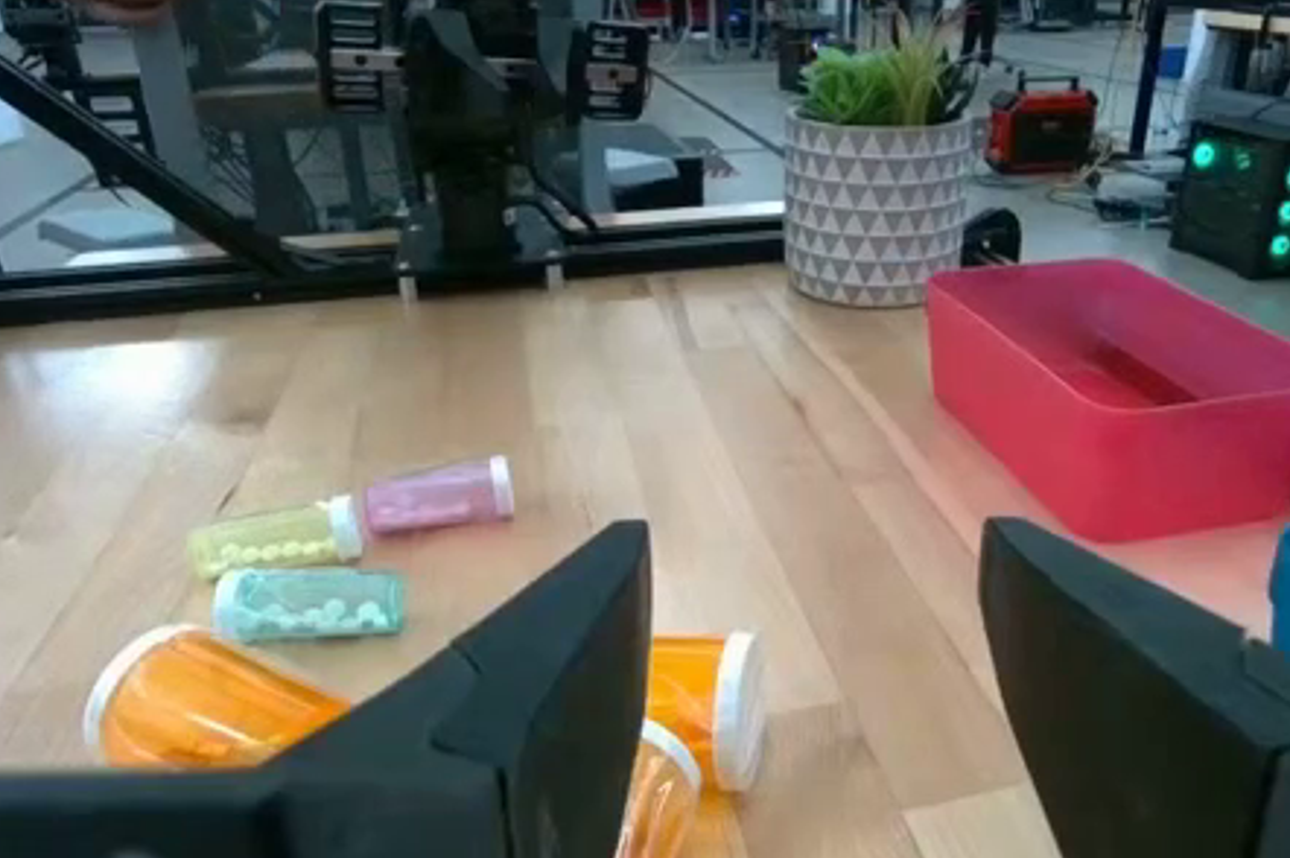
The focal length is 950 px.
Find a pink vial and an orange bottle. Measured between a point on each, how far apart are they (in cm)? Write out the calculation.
Pink vial: pixel (450, 494), depth ~ 41.0 cm
Orange bottle: pixel (194, 707), depth ~ 27.1 cm
Gap in the image plane ~ 5.8 cm
Depth gap = 41.0 - 27.1 = 13.9 cm
Distance = sqrt(gap in the image plane**2 + depth gap**2) = sqrt(5.8**2 + 13.9**2) = 15.1 cm
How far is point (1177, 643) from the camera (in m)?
0.074
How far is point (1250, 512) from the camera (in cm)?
40.7
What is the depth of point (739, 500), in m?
0.433
